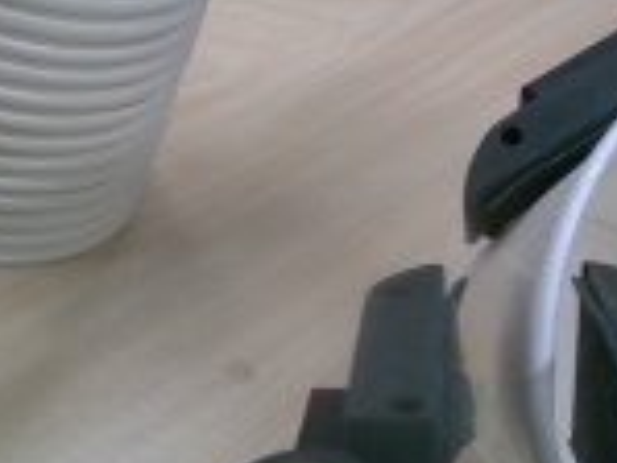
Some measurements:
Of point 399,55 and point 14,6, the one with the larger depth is point 399,55.
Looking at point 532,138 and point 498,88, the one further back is point 498,88.
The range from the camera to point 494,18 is 40 centimeters.
